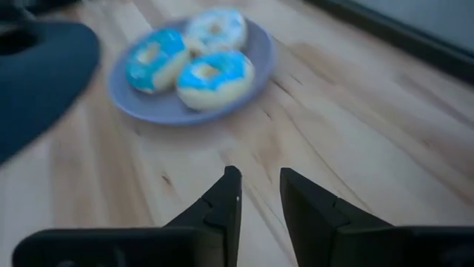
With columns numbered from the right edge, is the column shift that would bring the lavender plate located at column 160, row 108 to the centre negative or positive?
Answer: Negative
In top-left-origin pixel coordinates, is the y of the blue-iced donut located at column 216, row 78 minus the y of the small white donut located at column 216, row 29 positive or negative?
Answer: Positive
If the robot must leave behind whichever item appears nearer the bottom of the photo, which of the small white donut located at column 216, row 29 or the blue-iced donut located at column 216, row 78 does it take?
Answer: The small white donut
